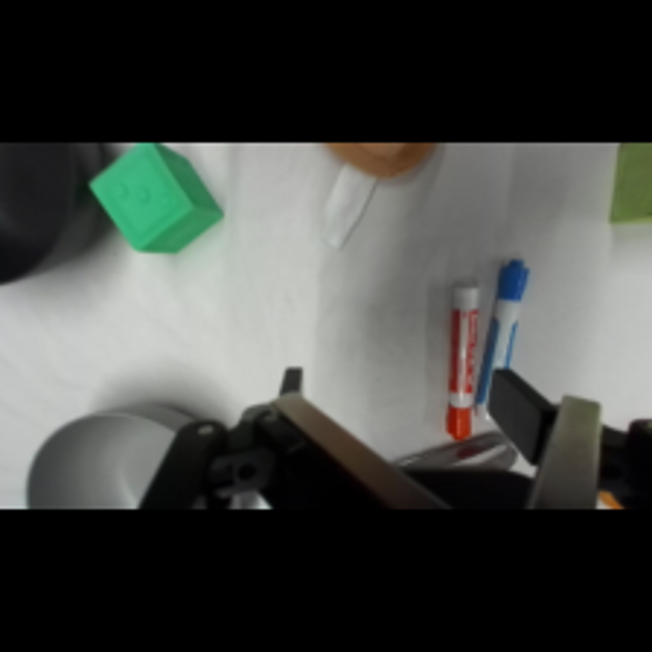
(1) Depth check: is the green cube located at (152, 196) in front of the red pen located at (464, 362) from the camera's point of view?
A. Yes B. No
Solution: A.
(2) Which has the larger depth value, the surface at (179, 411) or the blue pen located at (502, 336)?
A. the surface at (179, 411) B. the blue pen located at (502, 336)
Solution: A.
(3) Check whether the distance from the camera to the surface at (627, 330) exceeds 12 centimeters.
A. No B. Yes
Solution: B.
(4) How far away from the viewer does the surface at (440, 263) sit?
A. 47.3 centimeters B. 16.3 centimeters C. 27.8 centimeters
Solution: C.
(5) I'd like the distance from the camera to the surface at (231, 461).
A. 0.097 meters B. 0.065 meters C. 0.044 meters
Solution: A.
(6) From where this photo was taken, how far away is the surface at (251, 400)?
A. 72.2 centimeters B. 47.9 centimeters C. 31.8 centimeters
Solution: C.
